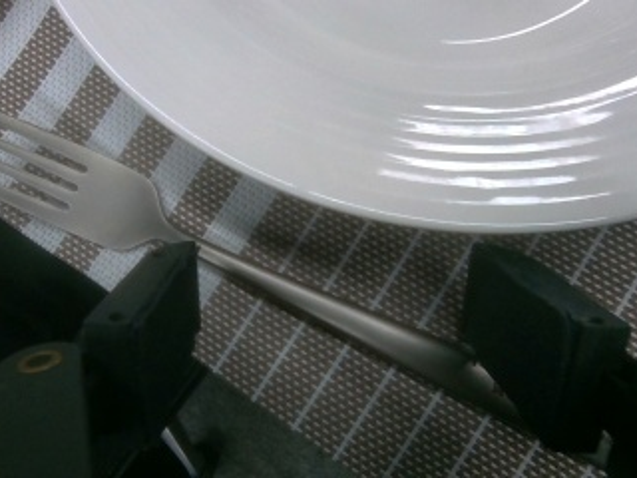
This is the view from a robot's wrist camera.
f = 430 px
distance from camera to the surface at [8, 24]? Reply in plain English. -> Seen from the camera, the surface at [8, 24] lies at a depth of 11.9 cm.
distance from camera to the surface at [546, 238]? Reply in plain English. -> Seen from the camera, the surface at [546, 238] lies at a depth of 11.0 cm.
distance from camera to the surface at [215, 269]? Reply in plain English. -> Seen from the camera, the surface at [215, 269] lies at a depth of 11.2 cm.
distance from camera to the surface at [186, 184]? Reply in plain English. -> Seen from the camera, the surface at [186, 184] lies at a depth of 11.7 cm.
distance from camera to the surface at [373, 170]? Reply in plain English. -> Seen from the camera, the surface at [373, 170] lies at a depth of 8.5 cm.
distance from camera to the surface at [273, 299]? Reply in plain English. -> Seen from the camera, the surface at [273, 299] lies at a depth of 11.0 cm.
